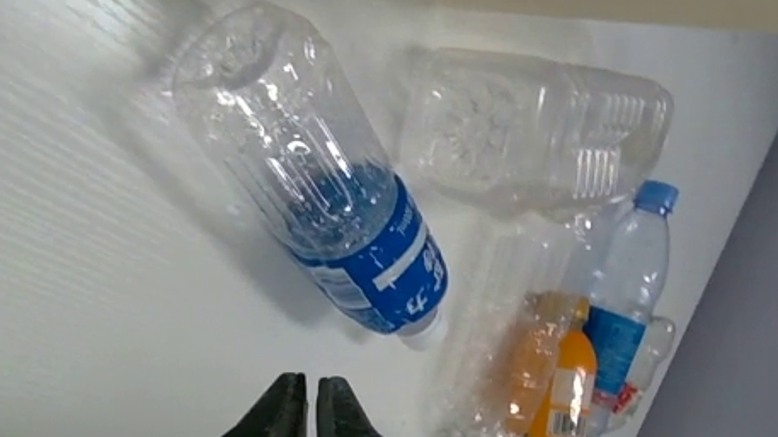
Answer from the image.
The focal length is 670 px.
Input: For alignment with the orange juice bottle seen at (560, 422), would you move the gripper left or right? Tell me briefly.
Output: Right, as far as I can tell.
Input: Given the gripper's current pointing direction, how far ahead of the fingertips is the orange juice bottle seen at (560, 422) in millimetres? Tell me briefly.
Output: Around 163 millimeters forward.
